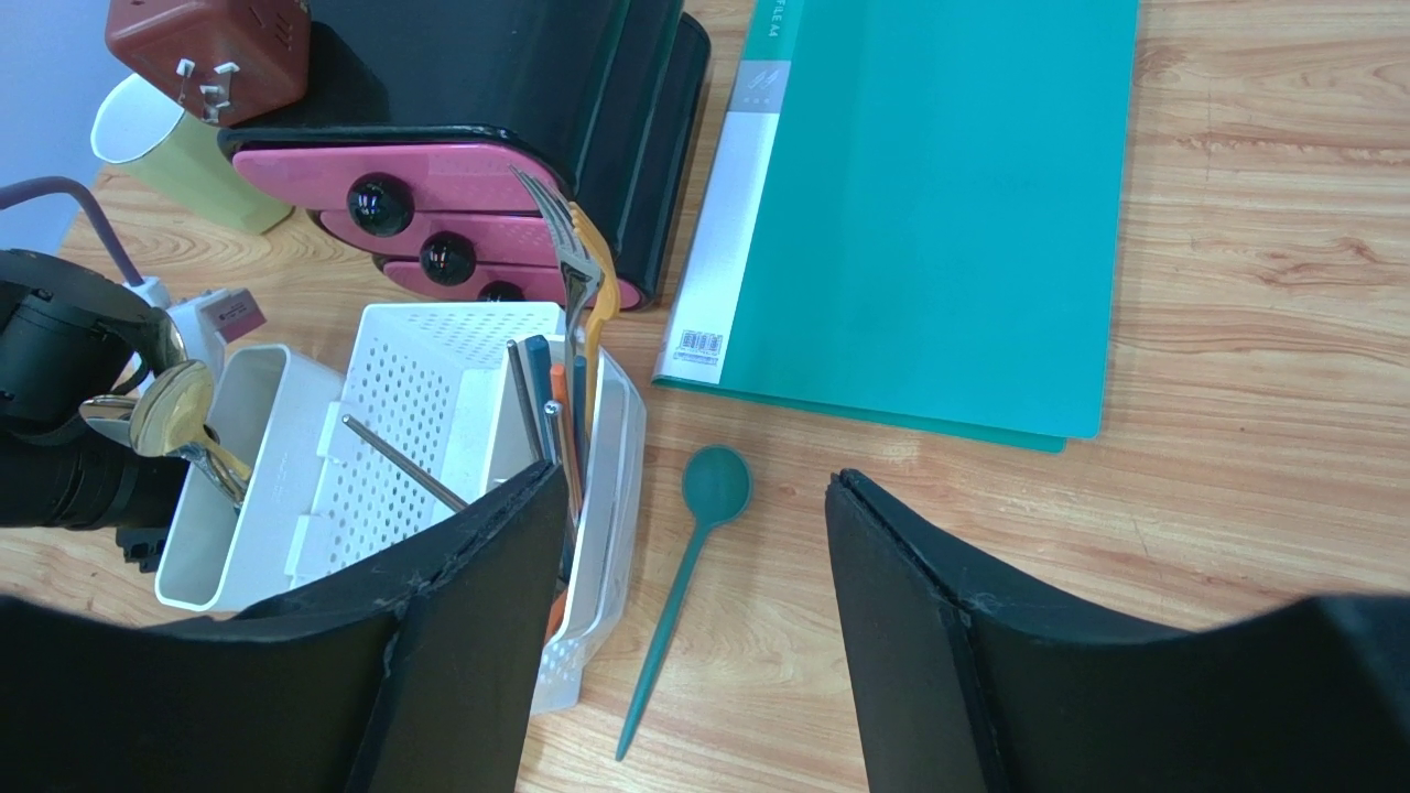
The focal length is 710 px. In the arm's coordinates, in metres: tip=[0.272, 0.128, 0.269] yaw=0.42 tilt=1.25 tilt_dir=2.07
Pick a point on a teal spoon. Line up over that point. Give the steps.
Teal spoon: pixel (717, 482)
Going straight down, the gripper lands at: (816, 585)
Error right in the image ≈ -0.050 m
Error up in the image ≈ 0.056 m
Image right, in the arm's axes = (cos(yaw), sin(yaw)) = (cos(0.42), sin(0.42)) = (0.913, 0.408)
Image up, in the arm's axes = (-sin(yaw), cos(yaw)) = (-0.408, 0.913)
Move = error right × image right + error up × image up = -0.050 × (0.913, 0.408) + 0.056 × (-0.408, 0.913) = (-0.068, 0.031) m
Target = tip + move = (0.272, 0.128) + (-0.068, 0.031) = (0.204, 0.159) m
Distance to move = √((-0.068)² + 0.031²) = 0.075 m
Lined up to begin with (within 0.02 m)? 0.075 ≥ 0.02, so no
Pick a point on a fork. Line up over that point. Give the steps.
Fork: pixel (579, 271)
Going straight down, the gripper lands at: (816, 585)
Error right in the image ≈ -0.068 m
Error up in the image ≈ 0.107 m
Image right, in the arm's axes = (cos(yaw), sin(yaw)) = (cos(0.42), sin(0.42)) = (0.913, 0.408)
Image up, in the arm's axes = (-sin(yaw), cos(yaw)) = (-0.408, 0.913)
Move = error right × image right + error up × image up = -0.068 × (0.913, 0.408) + 0.107 × (-0.408, 0.913) = (-0.106, 0.070) m
Target = tip + move = (0.272, 0.128) + (-0.106, 0.070) = (0.166, 0.198) m
Distance to move = √((-0.106)² + 0.070²) = 0.127 m
Lined up to begin with (within 0.02 m)? 0.127 ≥ 0.02, so no
